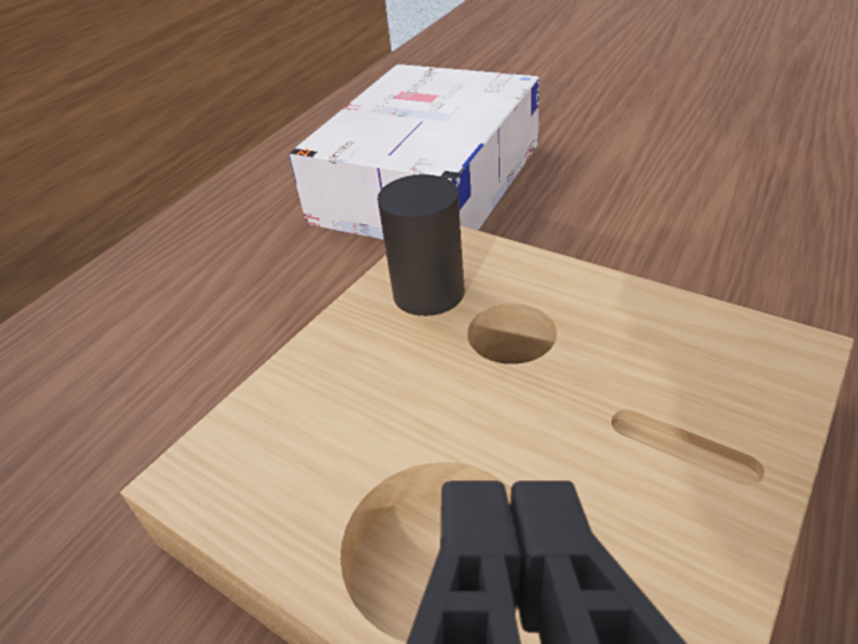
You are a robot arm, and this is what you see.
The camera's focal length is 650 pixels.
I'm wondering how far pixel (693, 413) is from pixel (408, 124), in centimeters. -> About 22 cm
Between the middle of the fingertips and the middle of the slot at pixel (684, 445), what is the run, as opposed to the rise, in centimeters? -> About 9 cm
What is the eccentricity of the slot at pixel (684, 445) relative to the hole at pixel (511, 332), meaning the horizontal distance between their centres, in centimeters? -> About 7 cm
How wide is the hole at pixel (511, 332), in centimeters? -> About 3 cm
